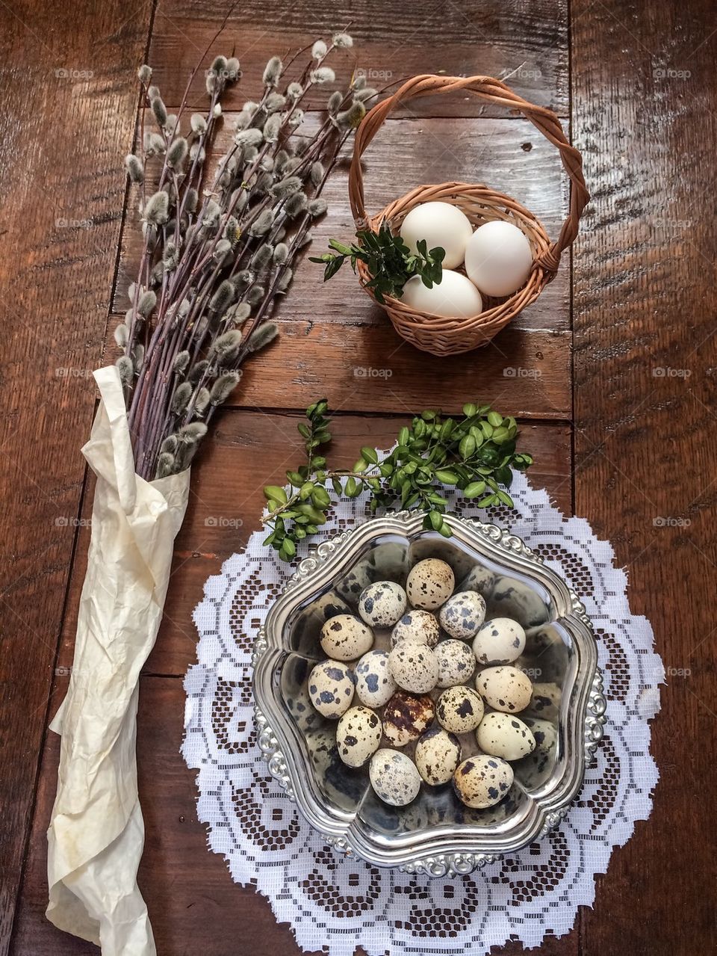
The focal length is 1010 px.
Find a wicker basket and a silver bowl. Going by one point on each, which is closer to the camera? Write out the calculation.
Wicker basket: pixel (474, 211), depth ≈ 72.2 cm
Silver bowl: pixel (435, 809), depth ≈ 63.6 cm
Comparison: 63.6 < 72.2
Closer: silver bowl
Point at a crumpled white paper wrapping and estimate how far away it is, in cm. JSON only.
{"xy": [109, 691], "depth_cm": 66.9}
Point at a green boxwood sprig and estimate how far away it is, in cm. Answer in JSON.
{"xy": [398, 472], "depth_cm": 67.3}
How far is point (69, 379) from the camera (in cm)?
75.8
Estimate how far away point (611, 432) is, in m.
0.734
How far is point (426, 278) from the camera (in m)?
0.656
